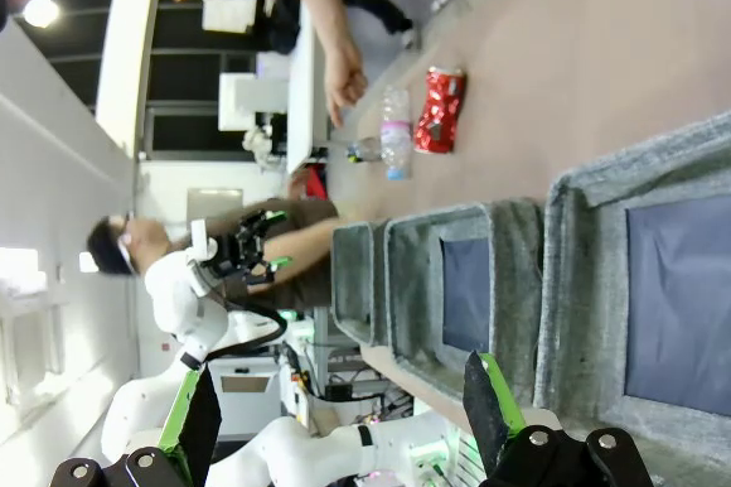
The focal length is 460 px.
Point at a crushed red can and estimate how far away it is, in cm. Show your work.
Position in the image: (435, 133)
Edge pixels: (423, 107), (458, 114)
Apparent span = √((458 − 423)² + (114 − 107)²) = 36 px
Actual span ≈ 5.1 cm
Distance from the camera = focal length × actual span ÷ apparent span = 460 × 5.1 ÷ 36 = 65.2 cm
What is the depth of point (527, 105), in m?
0.473
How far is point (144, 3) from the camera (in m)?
4.767
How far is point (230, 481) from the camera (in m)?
0.879
